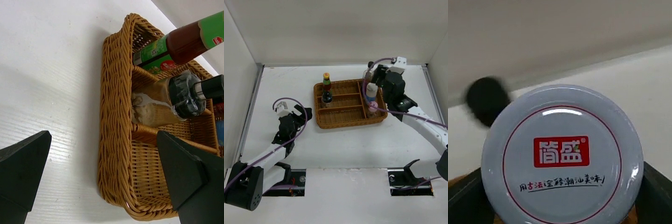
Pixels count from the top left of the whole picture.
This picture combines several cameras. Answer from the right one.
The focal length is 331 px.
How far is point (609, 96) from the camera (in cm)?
52.5
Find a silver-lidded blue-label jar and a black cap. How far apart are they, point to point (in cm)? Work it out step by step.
Silver-lidded blue-label jar: at (562, 154), depth: about 12.0 cm
Black cap: at (486, 100), depth: about 22.0 cm
Offset in the image plane: about 6.1 cm
Depth offset = 22.0 - 12.0 = 10.0 cm
Straight-line distance = sqrt(offset in the image plane^2 + depth offset^2) = sqrt(6.1^2 + 10.0^2) = 11.7 cm
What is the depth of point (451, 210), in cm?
9.5
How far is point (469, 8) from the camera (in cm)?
46.7
